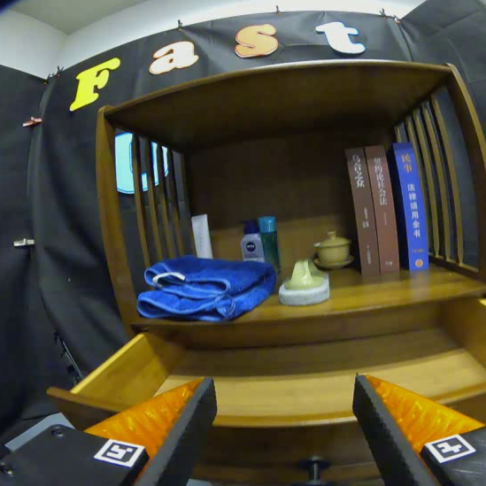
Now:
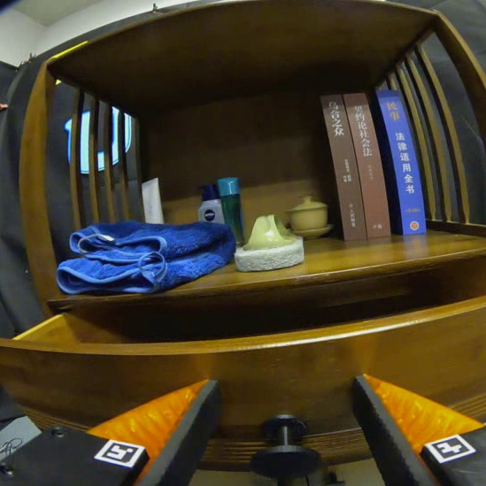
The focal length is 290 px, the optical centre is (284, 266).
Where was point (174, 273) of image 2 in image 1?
[238, 307]
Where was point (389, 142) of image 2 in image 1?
[401, 192]
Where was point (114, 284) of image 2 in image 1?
[191, 314]
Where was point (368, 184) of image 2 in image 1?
[383, 229]
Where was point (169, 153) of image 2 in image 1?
[212, 186]
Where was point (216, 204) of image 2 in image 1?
[256, 237]
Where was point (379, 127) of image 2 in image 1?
[394, 179]
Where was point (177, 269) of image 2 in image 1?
[240, 304]
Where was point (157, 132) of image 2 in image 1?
[199, 166]
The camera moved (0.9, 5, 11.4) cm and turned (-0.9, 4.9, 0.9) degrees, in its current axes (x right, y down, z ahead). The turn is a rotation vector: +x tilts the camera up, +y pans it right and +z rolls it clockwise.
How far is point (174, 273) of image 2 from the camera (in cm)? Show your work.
Match in image 1: (238, 307)
Lens distortion: too large to triangulate
Estimated depth ≈ 25.6 cm
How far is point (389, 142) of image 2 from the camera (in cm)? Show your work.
Match in image 1: (401, 192)
Lens distortion: too large to triangulate
Estimated depth ≈ 37.9 cm
